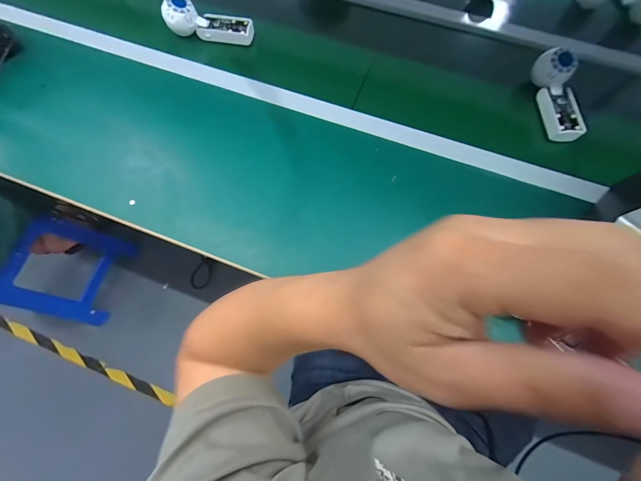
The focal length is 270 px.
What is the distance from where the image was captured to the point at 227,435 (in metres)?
0.193

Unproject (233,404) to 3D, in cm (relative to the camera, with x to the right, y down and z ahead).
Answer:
(-6.8, 12.8, 21.4)

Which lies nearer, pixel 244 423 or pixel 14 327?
pixel 244 423

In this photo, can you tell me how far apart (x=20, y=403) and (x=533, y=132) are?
2.159 m

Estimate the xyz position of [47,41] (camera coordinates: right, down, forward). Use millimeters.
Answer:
(-522, -380, 522)

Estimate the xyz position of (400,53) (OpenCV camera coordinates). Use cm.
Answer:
(26.5, -61.8, 90.1)

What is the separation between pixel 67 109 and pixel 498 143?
988mm

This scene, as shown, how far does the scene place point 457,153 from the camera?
497mm

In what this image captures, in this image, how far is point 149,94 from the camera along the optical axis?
588mm

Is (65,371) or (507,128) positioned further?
(65,371)

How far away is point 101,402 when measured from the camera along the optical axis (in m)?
1.399

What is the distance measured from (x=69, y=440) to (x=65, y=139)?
1.479 meters

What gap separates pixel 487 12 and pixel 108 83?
33.27 inches

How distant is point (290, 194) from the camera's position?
66.4 centimetres

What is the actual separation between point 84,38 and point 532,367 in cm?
81.9

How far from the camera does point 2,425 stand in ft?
3.889

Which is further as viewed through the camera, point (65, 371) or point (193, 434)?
point (65, 371)

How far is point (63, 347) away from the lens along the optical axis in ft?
3.487

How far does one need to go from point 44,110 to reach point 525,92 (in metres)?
0.949

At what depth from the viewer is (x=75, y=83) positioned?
1.776 ft

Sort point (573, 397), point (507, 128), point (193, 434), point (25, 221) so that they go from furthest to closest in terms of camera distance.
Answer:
point (25, 221) > point (507, 128) > point (193, 434) > point (573, 397)

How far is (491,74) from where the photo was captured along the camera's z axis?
629mm

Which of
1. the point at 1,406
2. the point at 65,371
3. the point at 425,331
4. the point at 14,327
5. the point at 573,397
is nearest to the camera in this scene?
the point at 573,397
